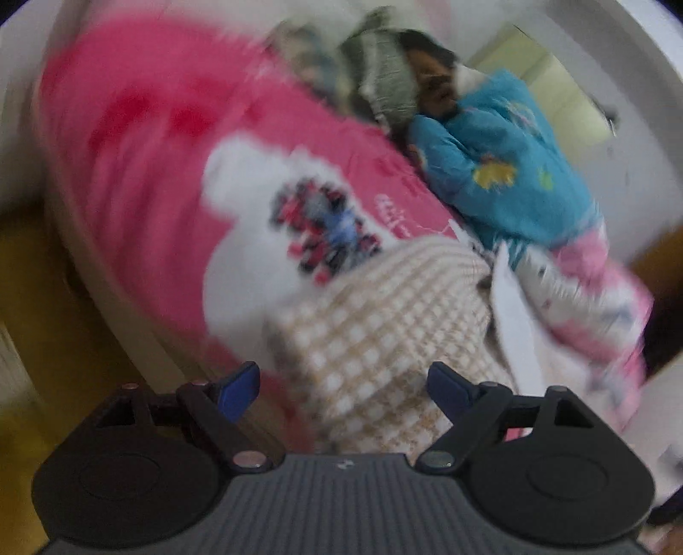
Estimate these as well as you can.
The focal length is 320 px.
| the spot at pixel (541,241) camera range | 65.4 centimetres |
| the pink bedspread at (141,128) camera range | 18.4 centimetres |
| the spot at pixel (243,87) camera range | 30.6 centimetres |
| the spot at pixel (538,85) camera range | 154.0 centimetres |
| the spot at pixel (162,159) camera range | 18.6 centimetres |
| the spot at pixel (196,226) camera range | 18.5 centimetres |
